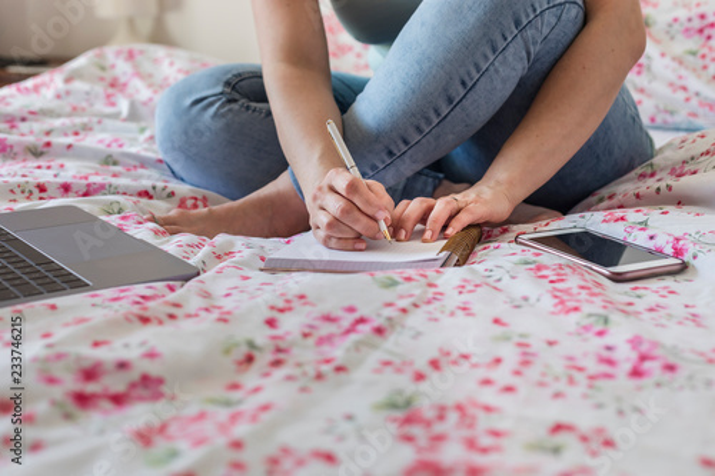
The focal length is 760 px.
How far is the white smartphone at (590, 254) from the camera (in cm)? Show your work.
Edge pixels: (515, 237), (685, 267)
Physical size parallel to the image plane ≈ 17.1 cm
Size in the image = √((685 - 515)² + (267 - 237)²) = 173 px
Distance = focal length · physical size / size in the image = 760 · 17.1 / 173 = 75.1 cm
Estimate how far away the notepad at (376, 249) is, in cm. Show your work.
Edge pixels: (265, 259), (476, 246)
Physical size parallel to the image plane ≈ 20.5 cm
Size in the image = √((476 - 265)² + (259 - 246)²) = 211 px
Distance = focal length · physical size / size in the image = 760 · 20.5 / 211 = 73.8 cm
